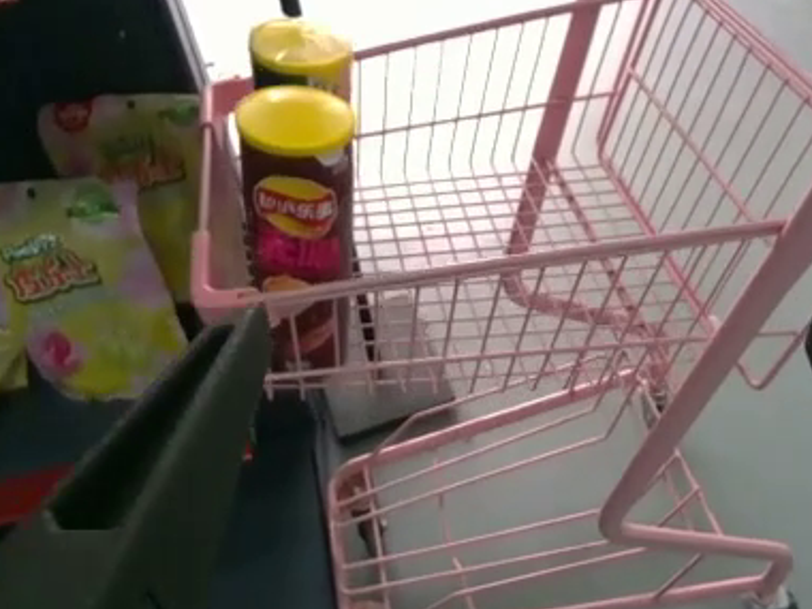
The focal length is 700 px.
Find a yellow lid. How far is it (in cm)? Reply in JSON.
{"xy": [298, 122], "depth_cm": 39.8}
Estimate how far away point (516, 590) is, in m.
1.06
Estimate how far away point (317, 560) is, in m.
0.96
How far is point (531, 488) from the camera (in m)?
1.19
